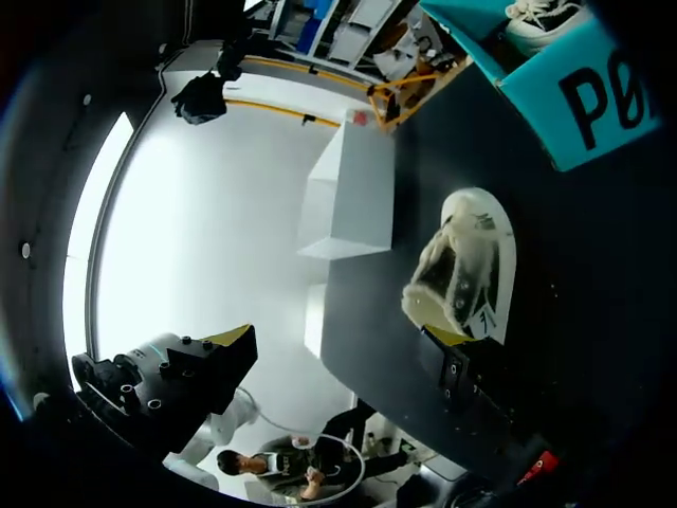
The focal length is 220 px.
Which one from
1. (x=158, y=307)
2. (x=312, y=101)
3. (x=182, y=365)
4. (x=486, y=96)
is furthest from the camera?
(x=312, y=101)

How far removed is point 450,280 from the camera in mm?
198

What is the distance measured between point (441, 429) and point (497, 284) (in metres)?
0.241

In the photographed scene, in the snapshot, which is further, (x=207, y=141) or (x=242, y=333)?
(x=207, y=141)

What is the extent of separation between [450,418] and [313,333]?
1.319 meters

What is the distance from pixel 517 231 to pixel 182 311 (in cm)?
188.5

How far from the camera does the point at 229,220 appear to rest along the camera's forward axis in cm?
157.6

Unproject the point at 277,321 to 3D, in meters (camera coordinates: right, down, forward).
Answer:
(-0.473, 0.534, 1.597)

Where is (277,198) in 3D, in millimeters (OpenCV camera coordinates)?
(-506, -426, 1735)

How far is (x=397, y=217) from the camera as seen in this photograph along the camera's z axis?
1.561 ft

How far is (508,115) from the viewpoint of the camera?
21.0 cm

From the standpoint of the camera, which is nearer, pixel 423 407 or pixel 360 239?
pixel 423 407

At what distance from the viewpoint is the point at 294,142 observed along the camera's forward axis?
1858 mm

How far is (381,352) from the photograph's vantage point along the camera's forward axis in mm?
440

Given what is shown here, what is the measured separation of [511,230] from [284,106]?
253.5cm

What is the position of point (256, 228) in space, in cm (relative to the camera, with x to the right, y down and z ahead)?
(-64.6, -17.7, 164.5)

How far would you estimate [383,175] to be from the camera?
492 millimetres

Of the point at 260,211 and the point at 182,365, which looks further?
the point at 260,211

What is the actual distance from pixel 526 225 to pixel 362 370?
473mm

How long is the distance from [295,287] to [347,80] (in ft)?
5.875

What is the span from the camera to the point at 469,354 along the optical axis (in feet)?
0.230

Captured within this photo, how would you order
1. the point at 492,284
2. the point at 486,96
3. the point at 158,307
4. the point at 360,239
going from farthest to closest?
the point at 158,307 → the point at 360,239 → the point at 486,96 → the point at 492,284

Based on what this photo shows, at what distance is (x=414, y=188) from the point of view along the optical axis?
1.401 ft
